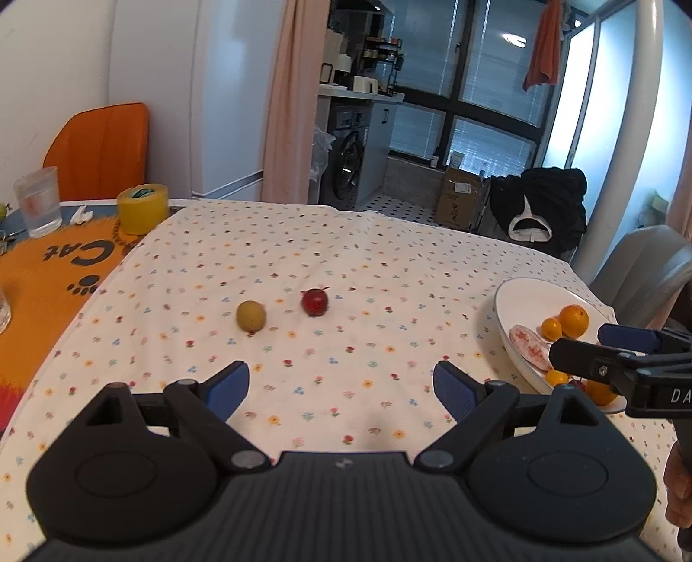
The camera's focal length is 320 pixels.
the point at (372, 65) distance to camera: 2277 mm.
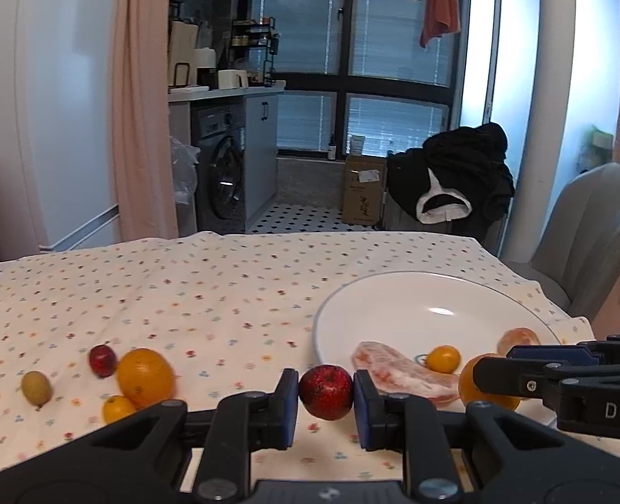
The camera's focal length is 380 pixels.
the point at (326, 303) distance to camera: 300 mm.
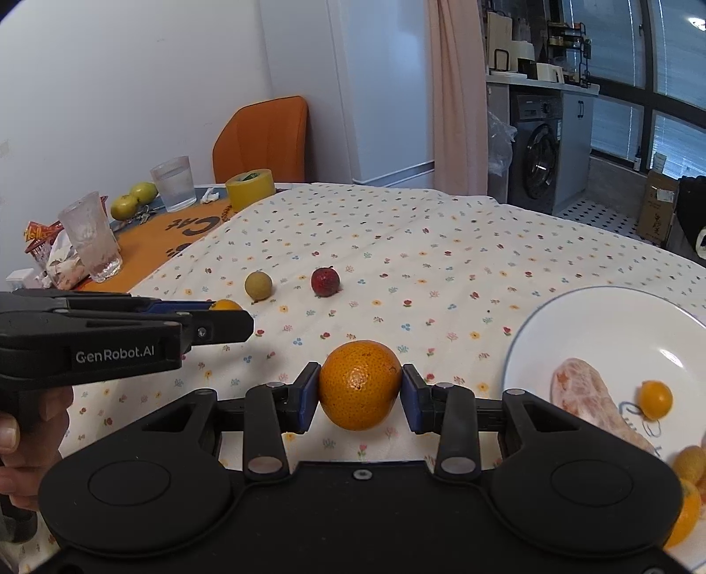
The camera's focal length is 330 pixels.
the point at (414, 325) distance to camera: 249 mm.
